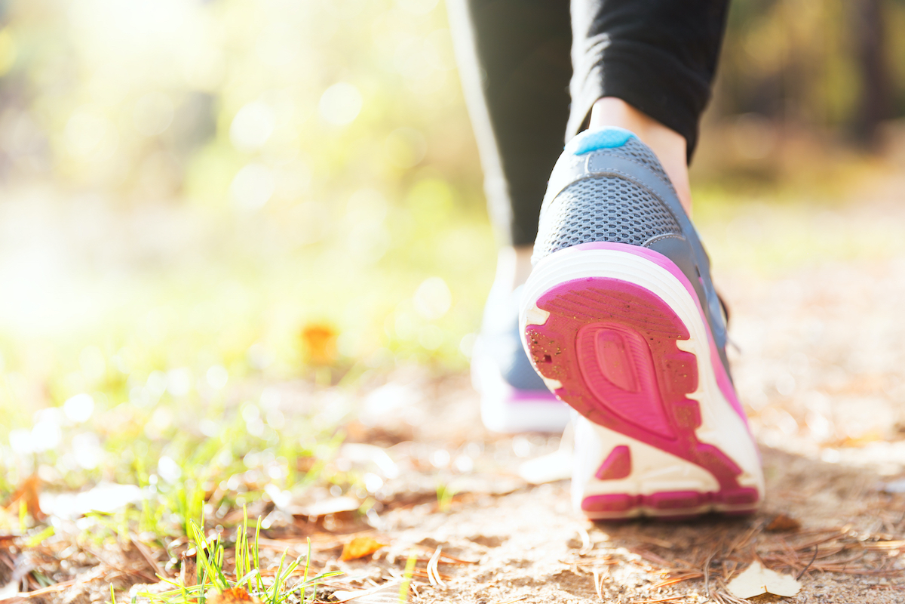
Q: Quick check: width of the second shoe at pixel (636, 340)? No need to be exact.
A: approximately 0.09 m
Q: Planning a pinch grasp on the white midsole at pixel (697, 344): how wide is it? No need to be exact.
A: approximately 0.09 m
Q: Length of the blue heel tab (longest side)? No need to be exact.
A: approximately 0.03 m
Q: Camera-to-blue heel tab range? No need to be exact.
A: approximately 0.46 m
